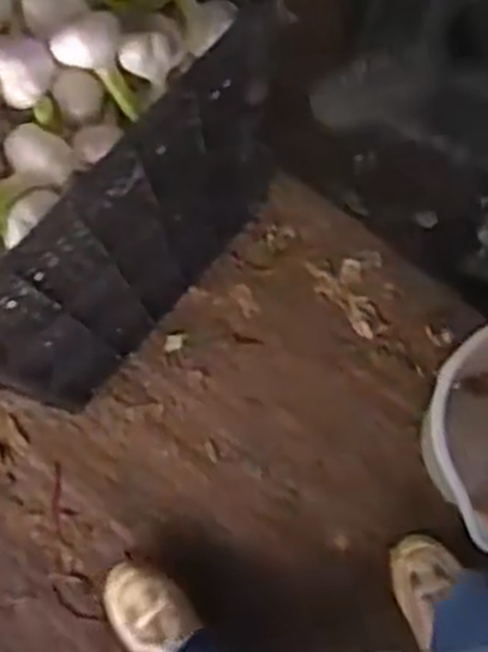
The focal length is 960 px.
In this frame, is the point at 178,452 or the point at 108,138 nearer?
the point at 108,138

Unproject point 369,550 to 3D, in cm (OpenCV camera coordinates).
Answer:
(17.3, 30.7, 134.6)

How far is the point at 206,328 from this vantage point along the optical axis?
145.2 centimetres

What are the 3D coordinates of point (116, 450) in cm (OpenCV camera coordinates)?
(-18.5, 18.1, 141.2)

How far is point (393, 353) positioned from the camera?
143.7cm

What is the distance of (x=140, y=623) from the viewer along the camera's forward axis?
1.257 meters

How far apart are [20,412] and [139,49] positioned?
2.420ft

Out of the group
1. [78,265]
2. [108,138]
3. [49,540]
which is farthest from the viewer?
[49,540]

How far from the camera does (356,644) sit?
1331 millimetres

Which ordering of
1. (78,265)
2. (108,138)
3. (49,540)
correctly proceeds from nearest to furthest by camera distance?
(108,138) → (78,265) → (49,540)

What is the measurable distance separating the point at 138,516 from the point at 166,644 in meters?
0.224

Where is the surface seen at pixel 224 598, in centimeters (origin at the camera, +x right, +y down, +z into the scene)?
(-2.7, 38.4, 138.9)

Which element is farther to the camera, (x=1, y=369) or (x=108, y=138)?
(x=1, y=369)

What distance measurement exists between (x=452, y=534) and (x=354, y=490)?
0.146m

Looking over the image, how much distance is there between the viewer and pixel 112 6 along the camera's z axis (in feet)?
2.787

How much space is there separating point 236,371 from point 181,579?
306mm

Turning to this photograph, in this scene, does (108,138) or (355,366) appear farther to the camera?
(355,366)

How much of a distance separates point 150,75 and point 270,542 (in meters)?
0.774

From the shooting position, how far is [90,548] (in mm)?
1375

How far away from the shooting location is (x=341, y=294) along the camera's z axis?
1441 mm

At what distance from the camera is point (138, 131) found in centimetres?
84.5

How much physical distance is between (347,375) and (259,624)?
37.2 centimetres

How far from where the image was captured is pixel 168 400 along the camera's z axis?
142.1cm
